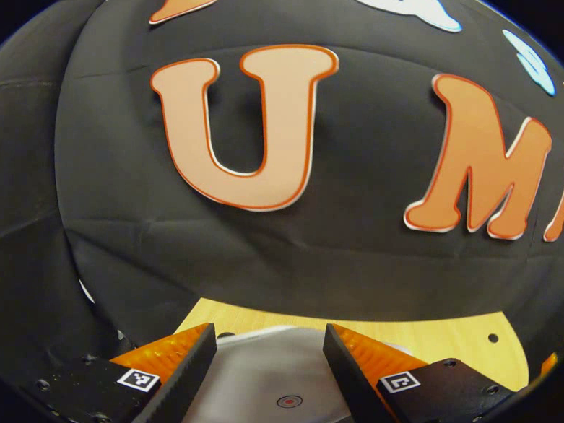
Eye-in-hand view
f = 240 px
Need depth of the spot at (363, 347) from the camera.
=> 105mm or so.
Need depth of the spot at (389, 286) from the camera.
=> 483mm or so.
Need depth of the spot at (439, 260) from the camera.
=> 425mm or so.
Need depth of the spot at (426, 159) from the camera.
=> 336mm or so.
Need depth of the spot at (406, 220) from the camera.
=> 394mm or so.
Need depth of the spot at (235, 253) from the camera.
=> 503mm or so.
